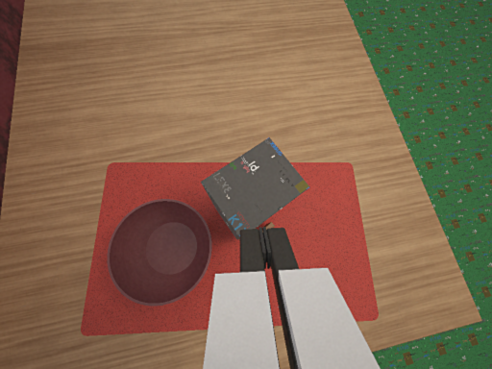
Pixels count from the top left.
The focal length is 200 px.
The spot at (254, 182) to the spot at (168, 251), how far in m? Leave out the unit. 0.25
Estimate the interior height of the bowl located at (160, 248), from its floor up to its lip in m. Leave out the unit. 0.06
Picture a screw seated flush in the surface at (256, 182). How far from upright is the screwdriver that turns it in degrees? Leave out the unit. 0
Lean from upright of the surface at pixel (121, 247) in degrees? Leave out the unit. 21
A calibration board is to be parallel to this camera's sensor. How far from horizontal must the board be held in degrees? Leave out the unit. 16
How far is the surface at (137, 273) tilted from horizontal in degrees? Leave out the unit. 55
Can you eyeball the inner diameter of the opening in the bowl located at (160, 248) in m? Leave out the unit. 0.15
